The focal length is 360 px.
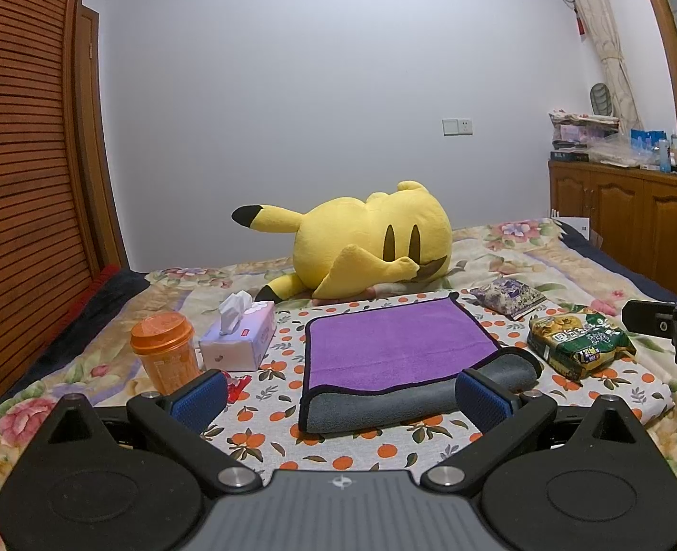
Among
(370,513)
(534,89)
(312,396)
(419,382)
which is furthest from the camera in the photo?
(534,89)

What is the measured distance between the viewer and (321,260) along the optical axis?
31.24 inches

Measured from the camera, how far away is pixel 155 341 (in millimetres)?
364

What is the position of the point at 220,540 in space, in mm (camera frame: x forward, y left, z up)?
(41, 18, -40)

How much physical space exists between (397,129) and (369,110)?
0.592 feet

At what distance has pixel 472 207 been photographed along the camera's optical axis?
189.7 centimetres

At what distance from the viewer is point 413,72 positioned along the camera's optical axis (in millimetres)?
1663

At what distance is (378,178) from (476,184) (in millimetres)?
567

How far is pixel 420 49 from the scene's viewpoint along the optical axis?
1.622 m

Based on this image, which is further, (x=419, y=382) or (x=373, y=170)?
(x=373, y=170)

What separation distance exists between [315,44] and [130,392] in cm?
181.7

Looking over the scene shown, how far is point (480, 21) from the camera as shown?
1.555 metres

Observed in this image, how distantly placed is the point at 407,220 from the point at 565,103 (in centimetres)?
180.4

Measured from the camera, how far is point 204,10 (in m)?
1.483

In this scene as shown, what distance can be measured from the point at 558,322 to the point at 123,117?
7.287 ft

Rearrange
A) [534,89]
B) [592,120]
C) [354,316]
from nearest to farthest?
[354,316]
[592,120]
[534,89]

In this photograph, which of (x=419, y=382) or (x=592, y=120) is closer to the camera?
(x=419, y=382)

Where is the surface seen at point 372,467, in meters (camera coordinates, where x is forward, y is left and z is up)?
(0.319, -0.033, -0.193)

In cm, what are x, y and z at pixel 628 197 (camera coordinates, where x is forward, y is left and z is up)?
(117.9, -130.9, 37.1)

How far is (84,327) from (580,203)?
2.183 m

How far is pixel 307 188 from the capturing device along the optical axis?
1.841 metres

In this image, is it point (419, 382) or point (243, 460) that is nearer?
point (243, 460)

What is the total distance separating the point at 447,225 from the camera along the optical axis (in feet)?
2.691
